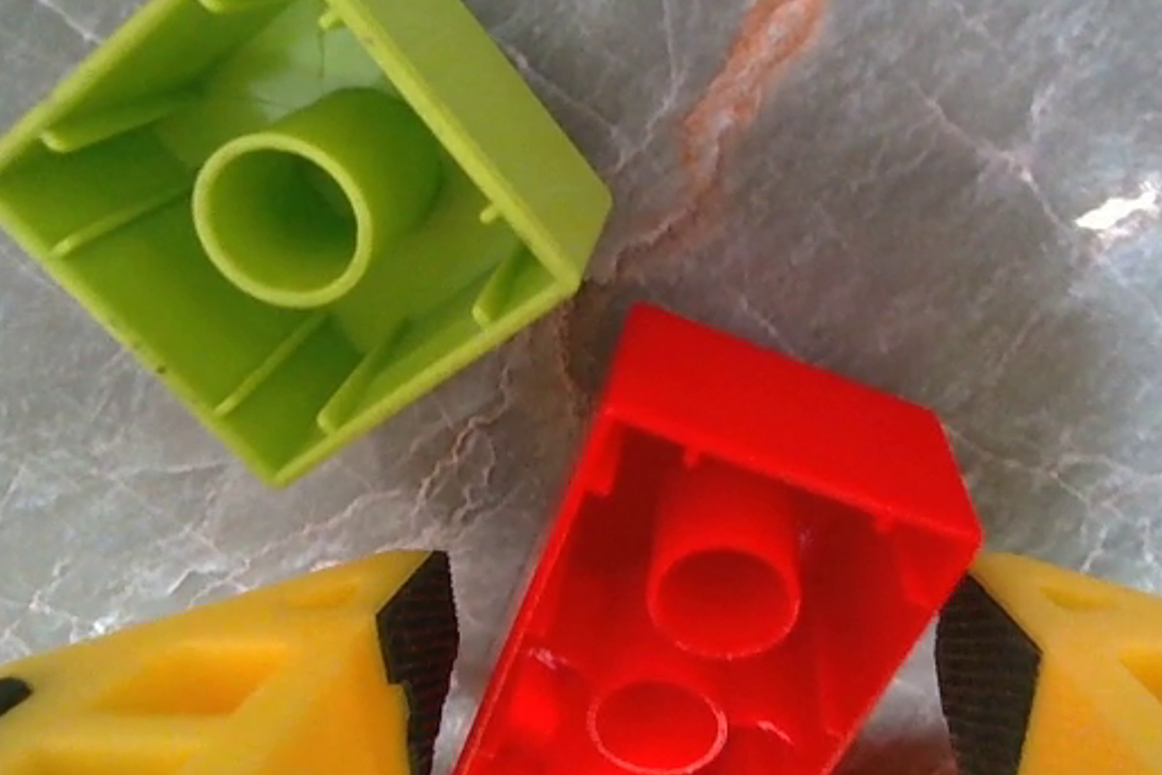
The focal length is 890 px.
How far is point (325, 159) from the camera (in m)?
0.06
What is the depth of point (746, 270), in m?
0.09
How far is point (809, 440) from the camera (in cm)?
7.3
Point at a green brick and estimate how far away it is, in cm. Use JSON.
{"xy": [300, 182], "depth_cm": 7.4}
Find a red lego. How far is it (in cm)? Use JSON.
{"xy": [764, 533], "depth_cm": 7.3}
